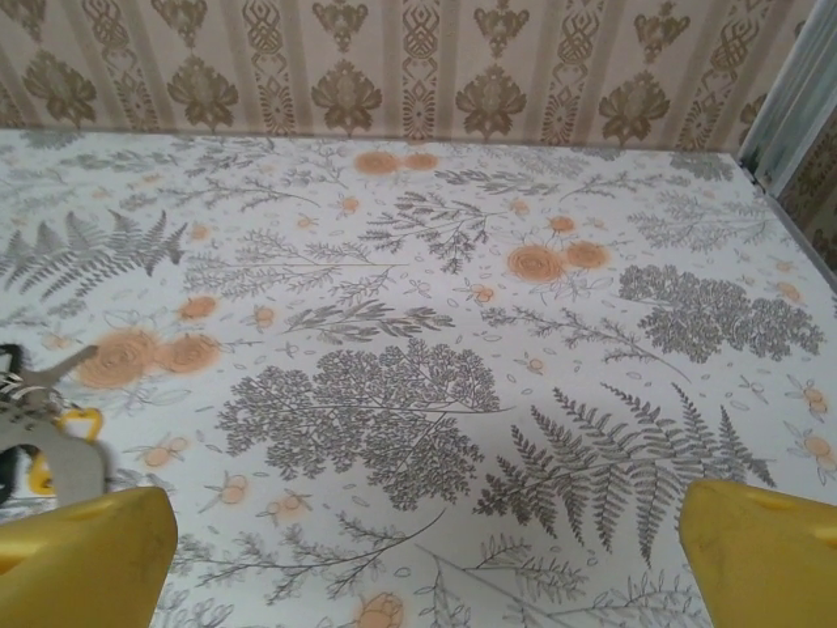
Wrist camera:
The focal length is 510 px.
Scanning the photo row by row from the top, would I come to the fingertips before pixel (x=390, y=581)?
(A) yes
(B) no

A

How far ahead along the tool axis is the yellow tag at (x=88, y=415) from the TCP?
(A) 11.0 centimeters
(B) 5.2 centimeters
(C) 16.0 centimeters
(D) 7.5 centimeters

C

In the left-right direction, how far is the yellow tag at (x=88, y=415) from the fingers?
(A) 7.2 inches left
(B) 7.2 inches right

A

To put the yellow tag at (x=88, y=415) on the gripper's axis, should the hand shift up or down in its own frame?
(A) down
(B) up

A

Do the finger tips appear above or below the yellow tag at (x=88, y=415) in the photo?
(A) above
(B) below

B

